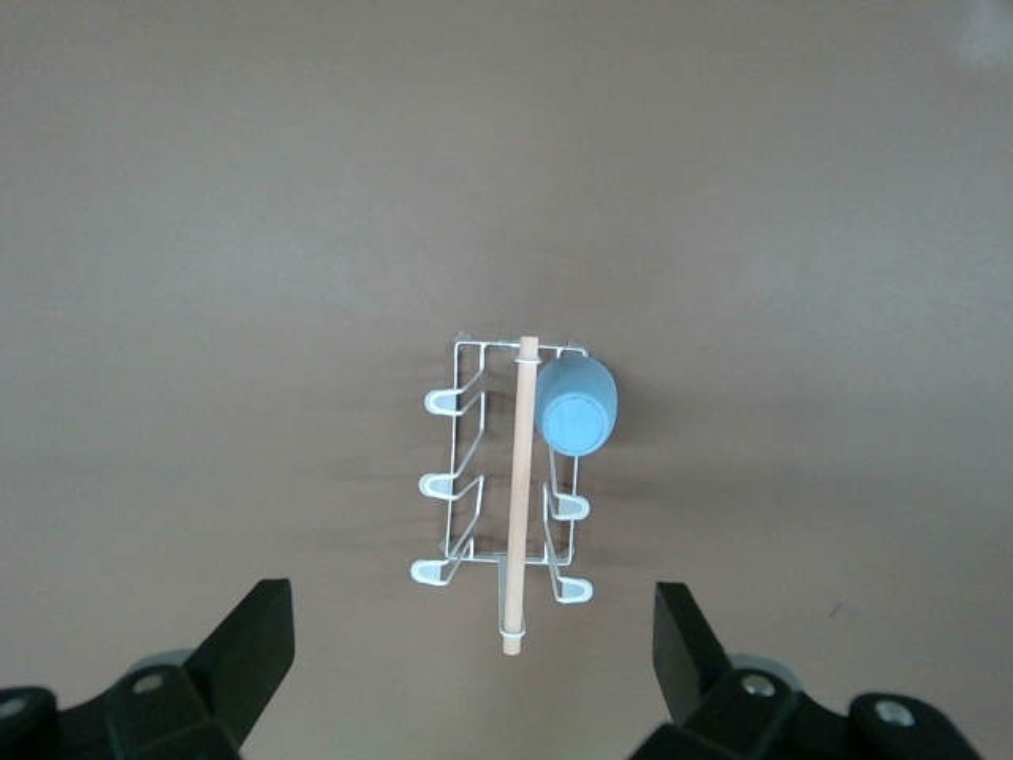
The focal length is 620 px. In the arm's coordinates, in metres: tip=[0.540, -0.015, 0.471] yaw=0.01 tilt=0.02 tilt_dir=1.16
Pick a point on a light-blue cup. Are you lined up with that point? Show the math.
Light-blue cup: pixel (575, 391)
Going straight down, the gripper lands at: (498, 414)
Offset right in the image ≈ 0.063 m
Offset up in the image ≈ 0.034 m
Image right, in the arm's axes = (cos(yaw), sin(yaw)) = (cos(0.01), sin(0.01)) = (1.000, 0.010)
Image up, in the arm's axes = (-sin(yaw), cos(yaw)) = (-0.010, 1.000)
Move = offset right × image right + offset up × image up = 0.063 × (1.000, 0.010) + 0.034 × (-0.010, 1.000) = (0.063, 0.035) m
Goal = tip + move = (0.540, -0.015) + (0.063, 0.035) = (0.603, 0.020) m
Length of the move = √(0.063² + 0.035²) = 0.072 m
Lined up (within 0.02 m)? 0.072 ≥ 0.02, so no
